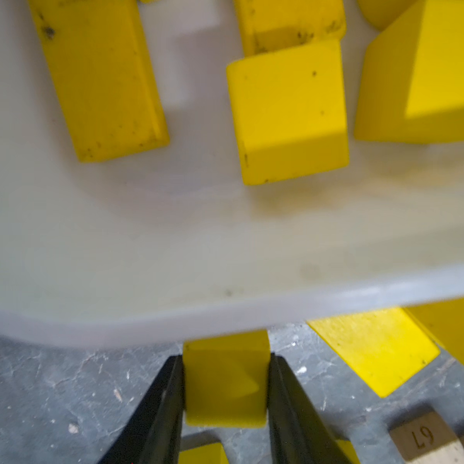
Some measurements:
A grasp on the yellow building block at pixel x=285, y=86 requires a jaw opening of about 2.9 centimeters.
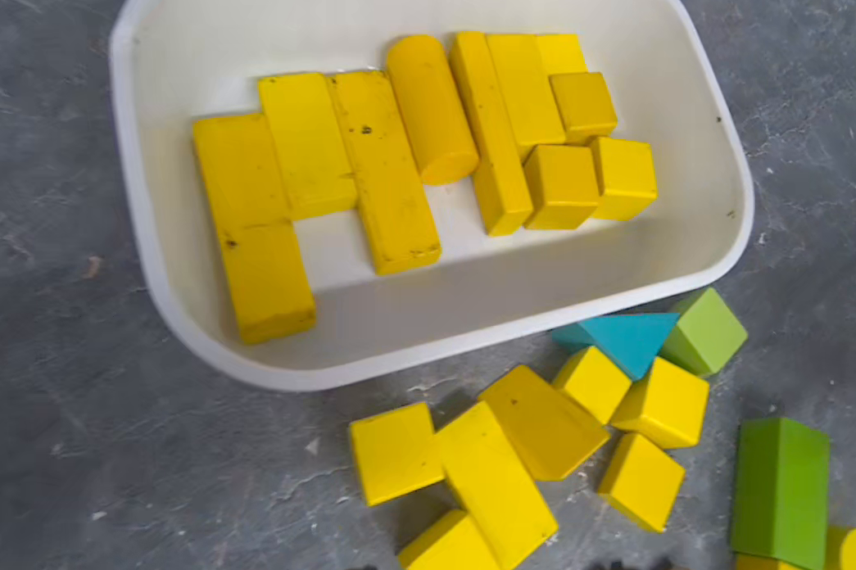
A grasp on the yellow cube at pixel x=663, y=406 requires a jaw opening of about 3.5 centimeters.
